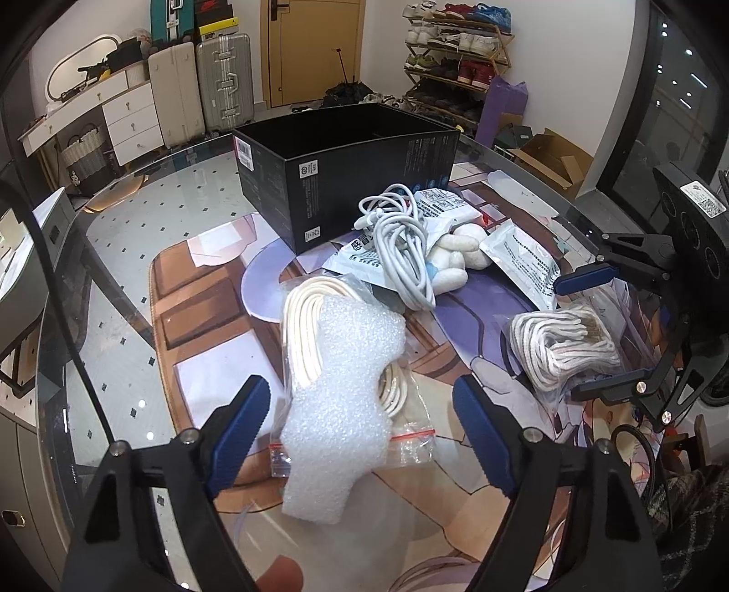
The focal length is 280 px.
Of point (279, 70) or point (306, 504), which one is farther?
point (279, 70)

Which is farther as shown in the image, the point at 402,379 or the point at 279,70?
the point at 279,70

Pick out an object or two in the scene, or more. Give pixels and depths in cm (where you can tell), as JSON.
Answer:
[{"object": "printed mat", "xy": [205, 318], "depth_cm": 16.2}, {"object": "lace bag", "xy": [561, 351]}, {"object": "open black box", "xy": [346, 182], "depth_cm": 18.2}]

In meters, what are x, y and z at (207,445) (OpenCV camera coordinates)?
(-0.046, 0.043, 0.066)

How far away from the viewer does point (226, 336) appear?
15.6 cm

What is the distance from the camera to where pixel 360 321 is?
0.373ft

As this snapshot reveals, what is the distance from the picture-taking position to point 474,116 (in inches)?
49.20

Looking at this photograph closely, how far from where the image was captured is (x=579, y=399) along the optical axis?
0.133 m

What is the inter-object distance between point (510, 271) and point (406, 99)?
2.018m

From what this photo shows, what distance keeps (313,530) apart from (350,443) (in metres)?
0.059

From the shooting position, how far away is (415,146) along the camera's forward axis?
0.648ft

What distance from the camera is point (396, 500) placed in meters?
0.109

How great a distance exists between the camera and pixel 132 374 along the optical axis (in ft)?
1.754

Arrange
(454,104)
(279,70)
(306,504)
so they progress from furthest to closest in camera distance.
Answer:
(279,70)
(454,104)
(306,504)

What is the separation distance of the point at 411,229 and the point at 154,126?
1.949 metres

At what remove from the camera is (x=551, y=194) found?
0.337 metres

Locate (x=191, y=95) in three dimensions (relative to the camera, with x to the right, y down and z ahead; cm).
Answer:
(-105.0, -127.1, 111.4)

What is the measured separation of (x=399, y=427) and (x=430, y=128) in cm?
26.6
